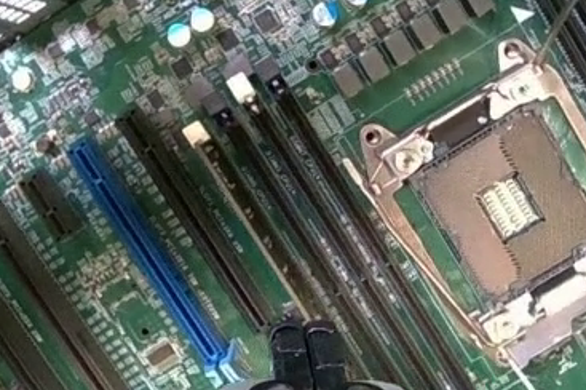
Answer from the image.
sensor-to-empty CPU socket at pixel (x=513, y=200) distance: 22 centimeters
the empty CPU socket at pixel (x=513, y=200) real width: 5 centimeters
